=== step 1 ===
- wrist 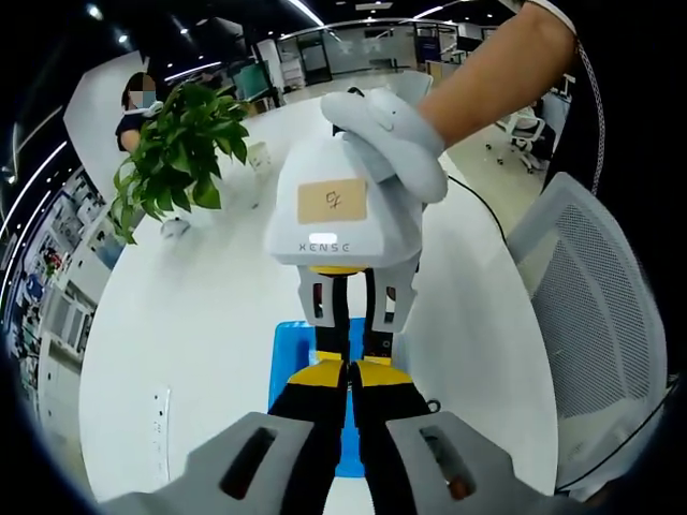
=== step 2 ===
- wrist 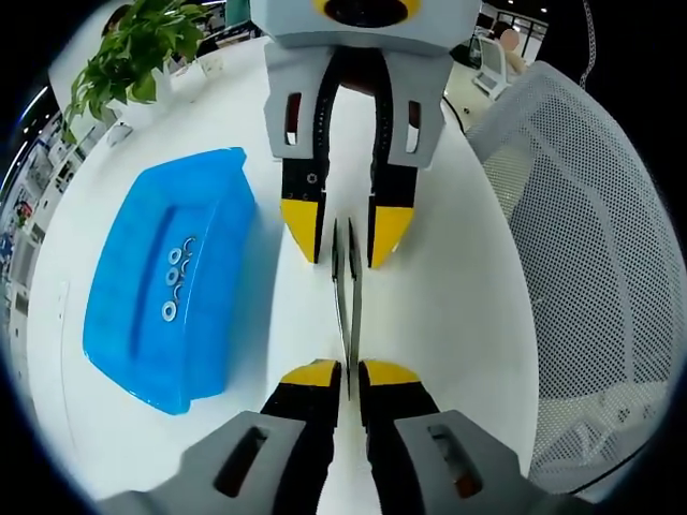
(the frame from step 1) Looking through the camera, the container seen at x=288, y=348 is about 24 centimetres away.
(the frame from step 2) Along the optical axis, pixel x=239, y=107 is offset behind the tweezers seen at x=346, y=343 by 14 centimetres.
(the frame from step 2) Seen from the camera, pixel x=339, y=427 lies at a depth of 11 centimetres.
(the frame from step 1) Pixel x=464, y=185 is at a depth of 41 centimetres.
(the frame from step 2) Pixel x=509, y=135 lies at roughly 19 centimetres from the camera.
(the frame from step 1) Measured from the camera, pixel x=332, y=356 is 16 centimetres away.
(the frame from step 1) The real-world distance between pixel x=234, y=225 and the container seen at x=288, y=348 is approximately 34 centimetres.
